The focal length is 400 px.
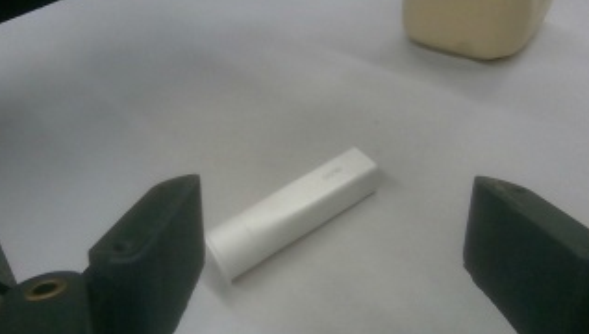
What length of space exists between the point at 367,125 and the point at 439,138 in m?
0.043

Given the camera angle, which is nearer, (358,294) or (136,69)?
(358,294)

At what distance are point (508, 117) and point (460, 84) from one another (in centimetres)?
4.0

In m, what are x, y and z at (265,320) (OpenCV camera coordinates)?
(-0.012, 0.066, 0.172)

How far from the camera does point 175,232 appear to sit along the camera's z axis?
80 mm

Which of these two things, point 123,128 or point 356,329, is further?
point 123,128

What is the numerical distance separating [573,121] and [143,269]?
244mm

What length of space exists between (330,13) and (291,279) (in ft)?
0.811

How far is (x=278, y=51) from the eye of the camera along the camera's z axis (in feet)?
1.047

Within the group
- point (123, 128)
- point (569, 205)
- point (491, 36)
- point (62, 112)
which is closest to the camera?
point (569, 205)

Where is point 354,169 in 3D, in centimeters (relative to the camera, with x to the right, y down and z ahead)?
(2.9, 0.1, 19.5)

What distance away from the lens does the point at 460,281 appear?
171mm

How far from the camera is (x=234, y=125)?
0.265 metres

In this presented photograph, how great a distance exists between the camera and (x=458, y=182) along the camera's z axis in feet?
0.677

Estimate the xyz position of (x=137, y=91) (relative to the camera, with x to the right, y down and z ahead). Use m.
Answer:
(-0.119, -0.057, 0.308)

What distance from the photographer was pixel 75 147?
0.272m

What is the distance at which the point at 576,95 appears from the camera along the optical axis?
0.236m

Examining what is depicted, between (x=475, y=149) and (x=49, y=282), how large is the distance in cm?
21.0

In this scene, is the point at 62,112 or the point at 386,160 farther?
the point at 62,112

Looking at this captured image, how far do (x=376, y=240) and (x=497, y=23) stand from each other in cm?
15.6

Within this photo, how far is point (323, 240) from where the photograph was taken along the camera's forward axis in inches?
7.68

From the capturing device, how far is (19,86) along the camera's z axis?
1.110 feet

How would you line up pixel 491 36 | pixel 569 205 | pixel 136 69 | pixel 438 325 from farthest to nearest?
pixel 136 69 → pixel 491 36 → pixel 569 205 → pixel 438 325
